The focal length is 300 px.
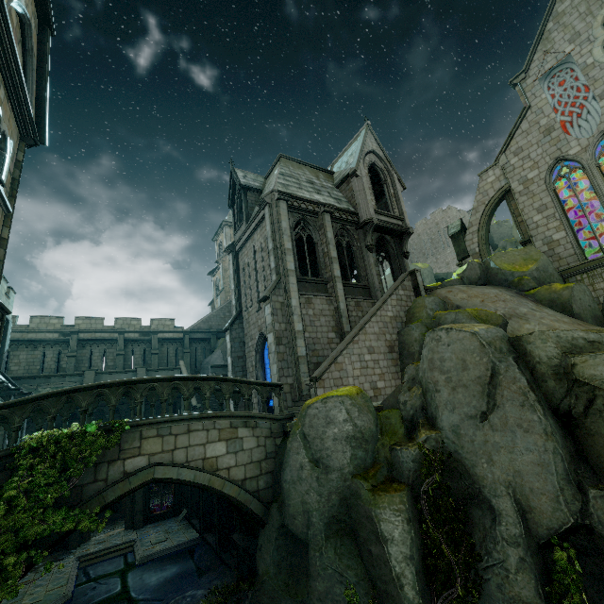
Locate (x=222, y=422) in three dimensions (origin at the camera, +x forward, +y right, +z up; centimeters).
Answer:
(989, -261, -394)

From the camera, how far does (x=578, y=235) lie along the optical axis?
25.3 m

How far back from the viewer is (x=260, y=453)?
10.2 meters

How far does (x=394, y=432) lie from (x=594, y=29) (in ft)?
86.5

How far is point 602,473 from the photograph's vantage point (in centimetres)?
648

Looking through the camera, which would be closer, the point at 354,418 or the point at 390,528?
the point at 390,528

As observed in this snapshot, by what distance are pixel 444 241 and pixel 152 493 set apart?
5311cm

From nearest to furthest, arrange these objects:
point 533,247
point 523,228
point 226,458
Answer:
1. point 226,458
2. point 533,247
3. point 523,228

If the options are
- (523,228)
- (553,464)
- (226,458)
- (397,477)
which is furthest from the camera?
(523,228)

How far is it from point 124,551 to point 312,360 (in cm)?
1607

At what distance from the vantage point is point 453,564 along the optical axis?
683cm

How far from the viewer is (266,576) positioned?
28.4ft

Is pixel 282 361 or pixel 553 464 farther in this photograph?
pixel 282 361

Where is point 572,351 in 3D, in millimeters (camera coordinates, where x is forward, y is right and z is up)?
(7266, 6505, -1192)

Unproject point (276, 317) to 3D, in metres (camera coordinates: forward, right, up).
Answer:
(15.58, -1.34, -0.80)

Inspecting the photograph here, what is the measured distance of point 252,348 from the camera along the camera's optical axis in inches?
793

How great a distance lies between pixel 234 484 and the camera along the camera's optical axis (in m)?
9.37

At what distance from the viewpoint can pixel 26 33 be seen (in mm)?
12031

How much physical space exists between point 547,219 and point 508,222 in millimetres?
45620

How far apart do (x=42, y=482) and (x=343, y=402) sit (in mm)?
7737

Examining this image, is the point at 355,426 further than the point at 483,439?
Yes

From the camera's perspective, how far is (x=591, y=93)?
18.0m

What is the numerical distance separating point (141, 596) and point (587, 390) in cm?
1837
